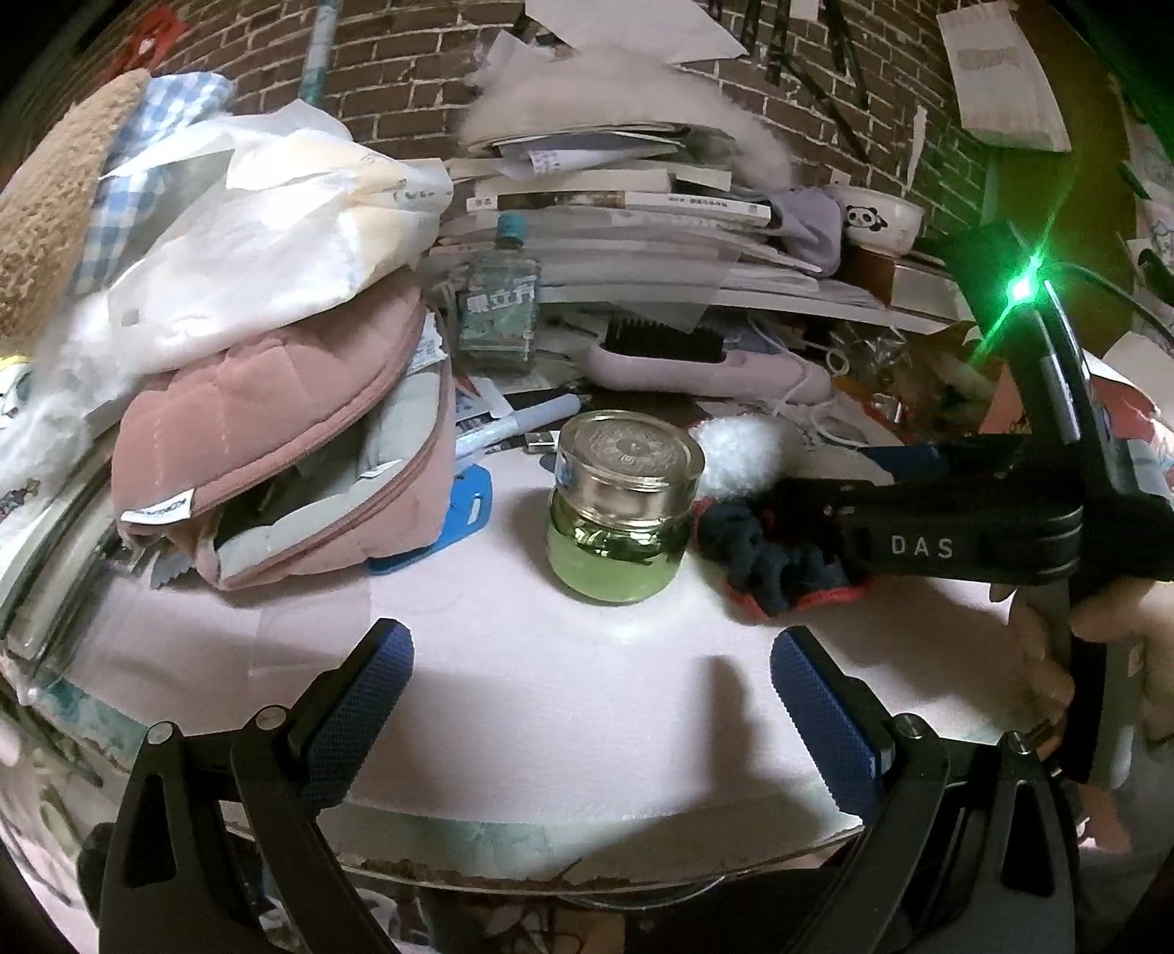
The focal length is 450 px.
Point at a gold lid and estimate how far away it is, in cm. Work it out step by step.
Location: (625, 465)
Endpoints: (557, 460), (698, 477)
Span in the image = sqrt((698 - 557)**2 + (477 - 460)**2) = 142 px
Actual span ~ 4.0 cm
Depth = focal length * actual span / span in the image = 450 * 4.0 / 142 = 12.7 cm
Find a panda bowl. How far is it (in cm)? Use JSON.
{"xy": [882, 223], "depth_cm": 30.2}
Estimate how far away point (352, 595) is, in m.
0.13
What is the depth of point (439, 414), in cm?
14.2
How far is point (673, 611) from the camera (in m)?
0.14
